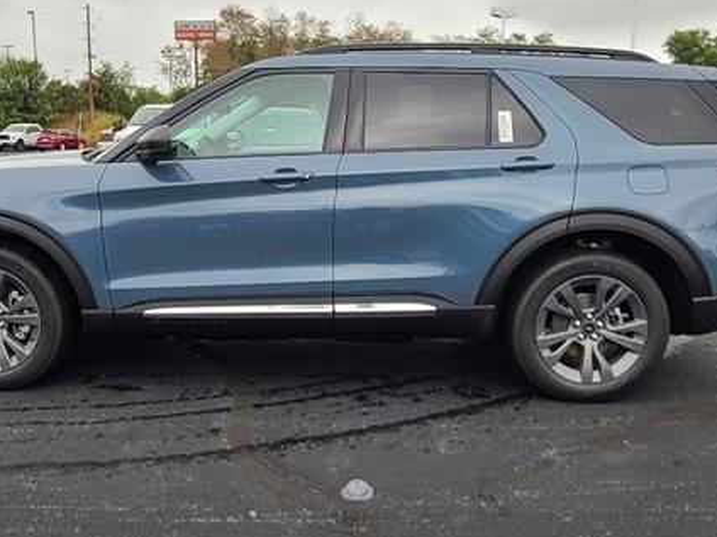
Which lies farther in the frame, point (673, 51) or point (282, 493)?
point (673, 51)

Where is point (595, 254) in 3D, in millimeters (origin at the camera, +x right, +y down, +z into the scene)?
(1184, -68, 4003)

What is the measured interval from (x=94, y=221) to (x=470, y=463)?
216 cm

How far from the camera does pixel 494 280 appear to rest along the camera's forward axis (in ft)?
12.9

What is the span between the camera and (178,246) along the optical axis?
12.8 ft

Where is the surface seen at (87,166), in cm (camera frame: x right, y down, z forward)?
(-139, -52, 399)

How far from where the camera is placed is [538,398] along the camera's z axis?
4.17m

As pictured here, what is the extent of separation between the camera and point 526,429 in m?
3.78

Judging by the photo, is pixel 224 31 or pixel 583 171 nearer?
pixel 583 171

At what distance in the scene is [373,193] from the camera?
3853mm

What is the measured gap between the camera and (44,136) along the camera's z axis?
42.8 meters

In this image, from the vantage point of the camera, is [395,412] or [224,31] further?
[224,31]

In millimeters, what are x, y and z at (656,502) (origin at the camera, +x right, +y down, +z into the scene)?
(1144, 899, 3091)

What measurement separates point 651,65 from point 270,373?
8.71 ft

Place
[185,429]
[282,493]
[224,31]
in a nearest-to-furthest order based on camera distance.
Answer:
1. [282,493]
2. [185,429]
3. [224,31]

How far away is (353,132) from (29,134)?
139 feet

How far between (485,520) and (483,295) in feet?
4.26

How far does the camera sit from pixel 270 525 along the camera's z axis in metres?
2.85

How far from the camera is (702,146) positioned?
4.01 meters

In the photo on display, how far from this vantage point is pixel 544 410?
4019mm

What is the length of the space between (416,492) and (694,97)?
2.50 metres

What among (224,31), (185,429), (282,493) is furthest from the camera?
(224,31)

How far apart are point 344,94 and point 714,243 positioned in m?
1.97
